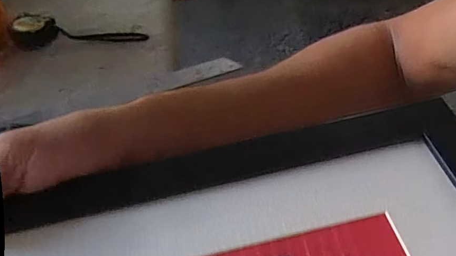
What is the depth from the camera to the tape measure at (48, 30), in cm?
77.0
